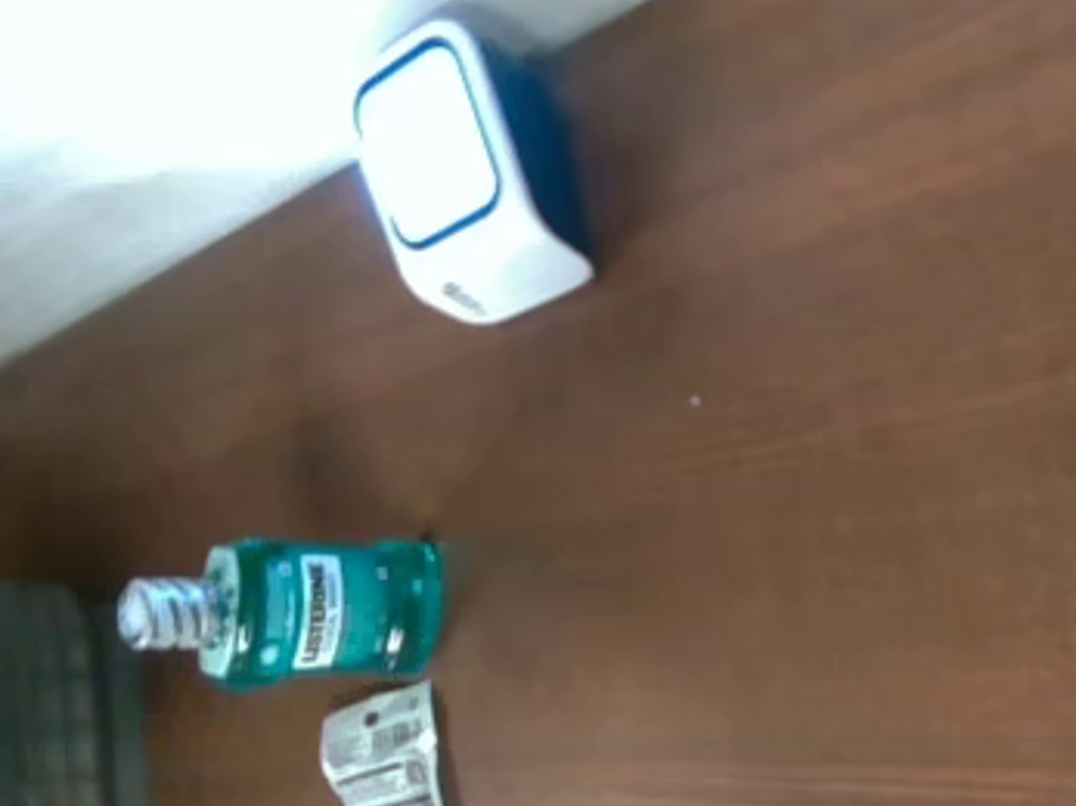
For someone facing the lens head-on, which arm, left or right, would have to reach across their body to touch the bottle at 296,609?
left
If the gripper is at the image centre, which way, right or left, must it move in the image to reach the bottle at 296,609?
left
